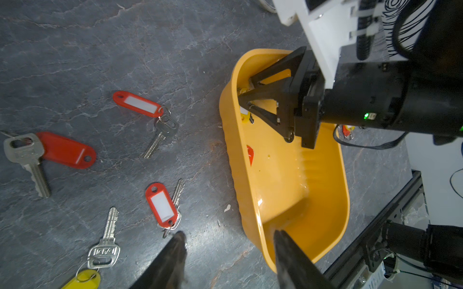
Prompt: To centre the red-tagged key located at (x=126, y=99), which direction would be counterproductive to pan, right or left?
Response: right

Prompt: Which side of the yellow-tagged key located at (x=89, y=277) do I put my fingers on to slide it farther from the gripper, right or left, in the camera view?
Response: right

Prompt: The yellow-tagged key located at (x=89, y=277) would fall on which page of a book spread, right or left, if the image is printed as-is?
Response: left

